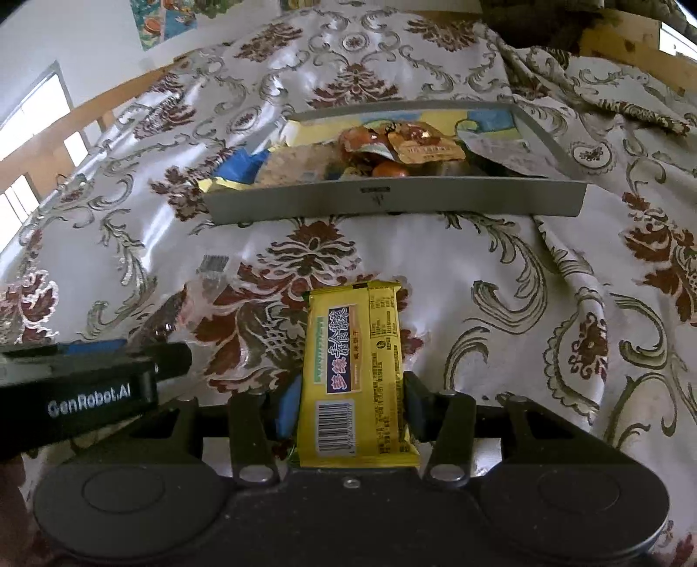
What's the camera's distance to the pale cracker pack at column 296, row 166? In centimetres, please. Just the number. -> 31.1
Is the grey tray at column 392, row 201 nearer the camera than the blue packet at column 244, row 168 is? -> Yes.
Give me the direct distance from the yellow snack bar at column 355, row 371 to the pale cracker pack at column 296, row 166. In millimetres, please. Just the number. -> 249
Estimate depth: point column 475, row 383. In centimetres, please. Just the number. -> 16.6
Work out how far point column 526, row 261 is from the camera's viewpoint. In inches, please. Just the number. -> 8.4
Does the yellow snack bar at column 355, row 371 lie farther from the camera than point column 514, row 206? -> No.
